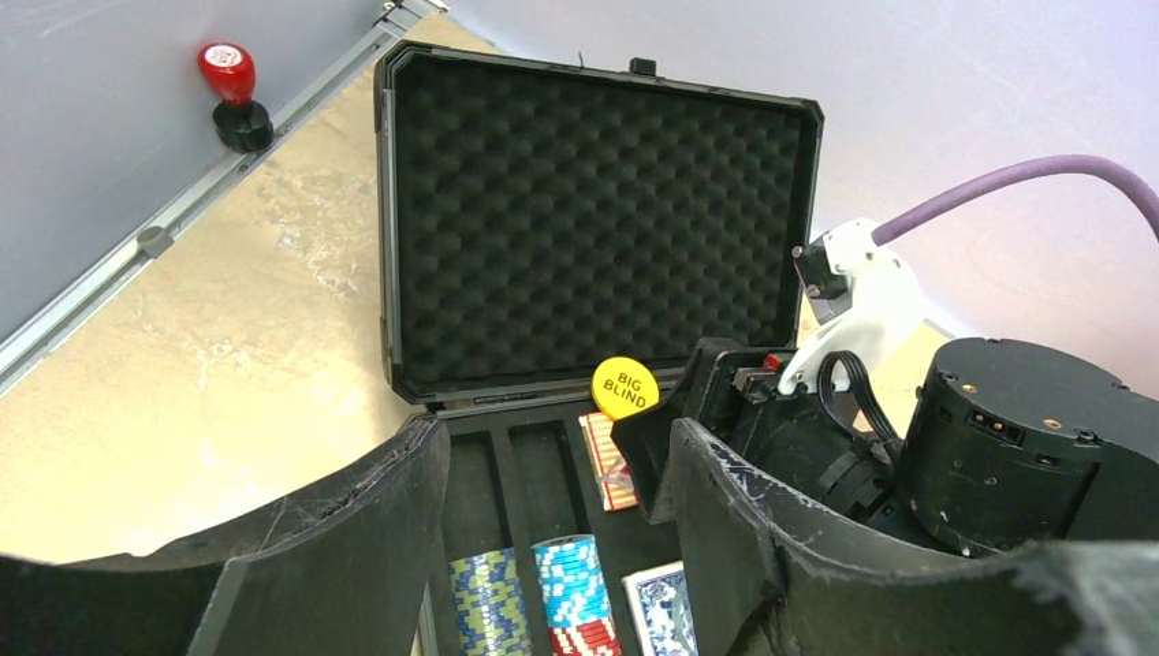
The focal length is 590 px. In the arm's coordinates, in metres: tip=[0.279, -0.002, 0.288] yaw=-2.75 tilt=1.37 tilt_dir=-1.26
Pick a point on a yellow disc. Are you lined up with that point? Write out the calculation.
Yellow disc: at (625, 390)
Spot straight below the gripper: (409, 575)
Error right in the image: about 0.122 m
Error up in the image: about 0.120 m
Image right, in the arm's axes = (cos(yaw), sin(yaw)) = (cos(-2.75), sin(-2.75)) = (-0.924, -0.382)
Image up, in the arm's axes = (-sin(yaw), cos(yaw)) = (0.382, -0.924)
Move = error right * image right + error up * image up = 0.122 * (-0.924, -0.382) + 0.120 * (0.382, -0.924) = (-0.067, -0.157) m
Target = tip + move = (0.279, -0.002) + (-0.067, -0.157) = (0.212, -0.159) m
Distance to move = sqrt((-0.067)^2 + (-0.157)^2) = 0.171 m
Lined up (within 0.02 m)? 0.171 >= 0.02, so no
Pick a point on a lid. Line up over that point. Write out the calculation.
Lid: at (597, 194)
Spot straight below the gripper: (409, 575)
Error right in the image: about 0.078 m
Error up in the image: about 0.238 m
Image right, in the arm's axes = (cos(yaw), sin(yaw)) = (cos(-2.75), sin(-2.75)) = (-0.924, -0.382)
Image up, in the arm's axes = (-sin(yaw), cos(yaw)) = (0.382, -0.924)
Move = error right * image right + error up * image up = 0.078 * (-0.924, -0.382) + 0.238 * (0.382, -0.924) = (0.019, -0.250) m
Target = tip + move = (0.279, -0.002) + (0.019, -0.250) = (0.298, -0.252) m
Distance to move = sqrt(0.019^2 + (-0.250)^2) = 0.251 m
Lined up before the move (within 0.02 m)? 0.251 >= 0.02, so no
